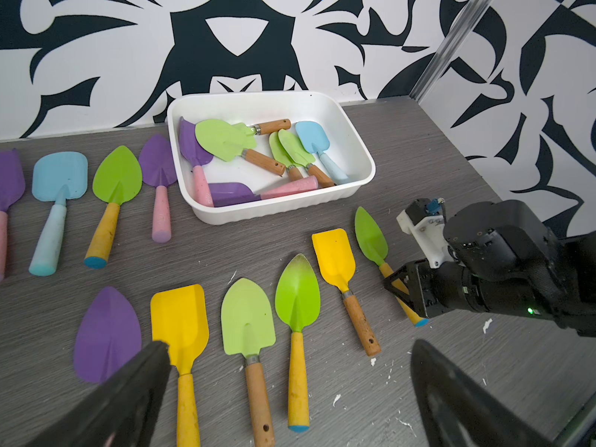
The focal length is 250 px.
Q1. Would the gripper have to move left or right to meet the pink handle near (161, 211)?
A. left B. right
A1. A

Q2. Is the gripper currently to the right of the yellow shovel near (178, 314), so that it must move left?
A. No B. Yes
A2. B

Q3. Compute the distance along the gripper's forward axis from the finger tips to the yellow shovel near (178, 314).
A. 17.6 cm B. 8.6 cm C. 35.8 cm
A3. A

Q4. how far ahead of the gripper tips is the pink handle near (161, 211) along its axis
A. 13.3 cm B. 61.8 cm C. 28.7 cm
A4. C

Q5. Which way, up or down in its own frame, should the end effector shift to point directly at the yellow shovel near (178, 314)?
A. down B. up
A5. A

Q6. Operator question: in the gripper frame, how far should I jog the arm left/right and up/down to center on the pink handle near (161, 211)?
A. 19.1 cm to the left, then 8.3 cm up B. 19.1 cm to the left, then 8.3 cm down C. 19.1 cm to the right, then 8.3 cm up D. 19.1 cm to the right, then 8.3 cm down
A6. B

